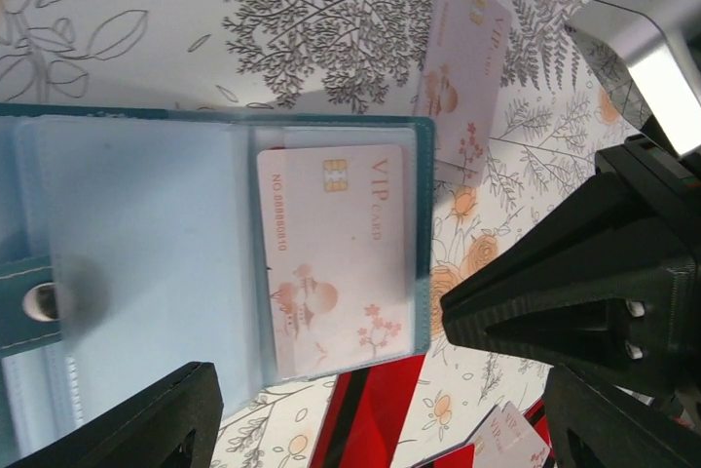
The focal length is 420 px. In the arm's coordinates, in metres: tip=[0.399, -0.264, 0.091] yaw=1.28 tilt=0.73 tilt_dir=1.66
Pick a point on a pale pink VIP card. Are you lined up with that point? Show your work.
Pale pink VIP card: at (330, 187)
Going straight down, the gripper lands at: (259, 305)
Error right in the picture ≈ 0.028 m
Error up in the picture ≈ 0.041 m
Picture right, in the arm's axes = (cos(yaw), sin(yaw)) = (cos(1.28), sin(1.28)) = (0.287, 0.958)
Picture up, in the arm's axes = (-sin(yaw), cos(yaw)) = (-0.958, 0.287)
Move = error right × picture right + error up × picture up = 0.028 × (0.287, 0.958) + 0.041 × (-0.958, 0.287) = (-0.031, 0.039) m
New position = tip + move = (0.399, -0.264) + (-0.031, 0.039) = (0.368, -0.225) m
Length of the move = √((-0.031)² + 0.039²) = 0.050 m
Lined up (within 0.02 m)? 0.050 ≥ 0.02, so no
